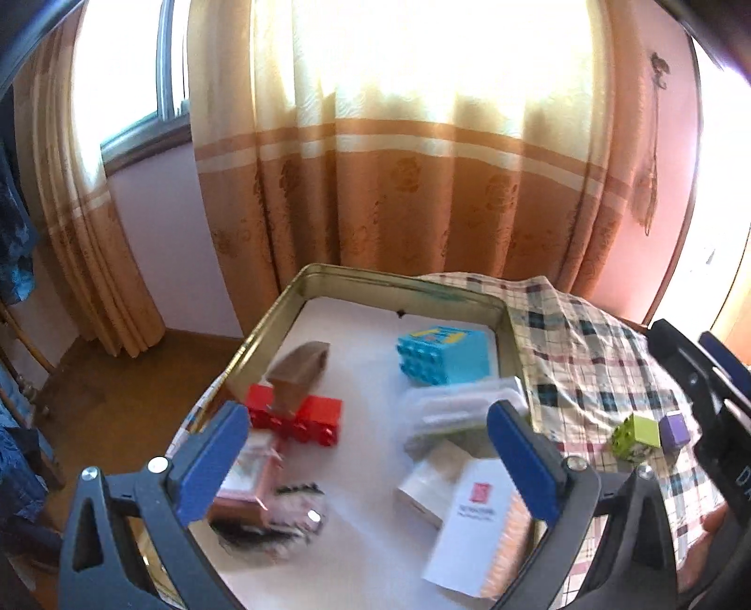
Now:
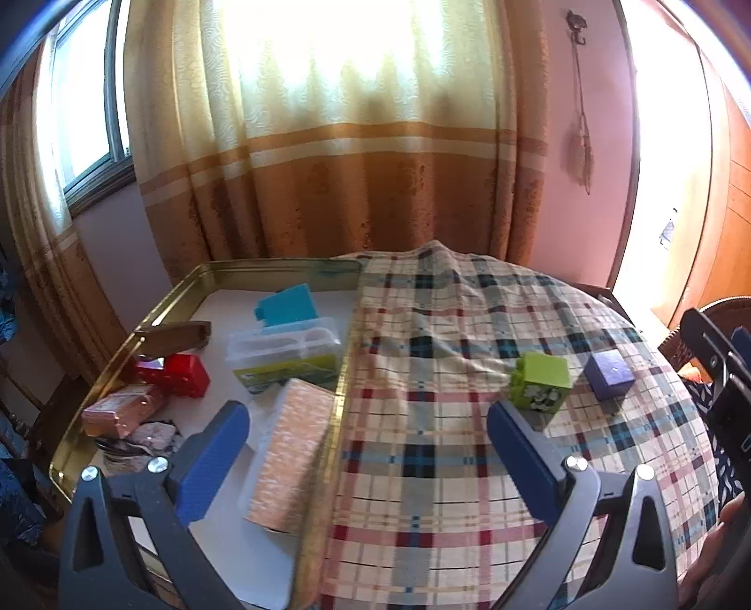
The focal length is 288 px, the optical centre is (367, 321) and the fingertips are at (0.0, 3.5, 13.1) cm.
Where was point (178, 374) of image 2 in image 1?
[318, 424]
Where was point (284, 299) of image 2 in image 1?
[461, 351]
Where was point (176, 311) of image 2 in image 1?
[279, 323]
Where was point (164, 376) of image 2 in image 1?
[293, 424]
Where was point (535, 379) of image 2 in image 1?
[640, 439]
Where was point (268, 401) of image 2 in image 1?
[444, 464]
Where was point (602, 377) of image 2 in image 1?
[672, 436]
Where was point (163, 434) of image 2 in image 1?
[317, 509]
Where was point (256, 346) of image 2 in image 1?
[448, 407]
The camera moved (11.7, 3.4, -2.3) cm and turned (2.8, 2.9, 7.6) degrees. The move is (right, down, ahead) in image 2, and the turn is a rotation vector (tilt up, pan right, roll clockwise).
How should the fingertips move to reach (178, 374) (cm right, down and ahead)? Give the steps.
Match in image 1: (318, 424)
Lens distortion: too large to triangulate
Estimated depth ≈ 18.5 cm
Right of the camera ≈ -14.6 cm
Down from the camera ≈ 4.1 cm
From the fingertips = (right, down, depth) - fingertips = (-14.6, 4.1, 18.5) - (0.0, 3.5, 13.1) = (-14.6, 0.6, 5.4) cm
Would the fingertips close on that exact spot? no
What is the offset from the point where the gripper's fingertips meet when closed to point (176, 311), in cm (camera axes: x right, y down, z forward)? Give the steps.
Match in image 1: (279, 323)
Lens distortion: too large to triangulate
Estimated depth ≈ 25.7 cm
Right of the camera ≈ -20.2 cm
Down from the camera ≈ -1.0 cm
From the fingertips = (right, down, depth) - fingertips = (-20.2, -1.0, 25.7) - (0.0, 3.5, 13.1) = (-20.2, -4.5, 12.6) cm
Would the fingertips close on that exact spot? no
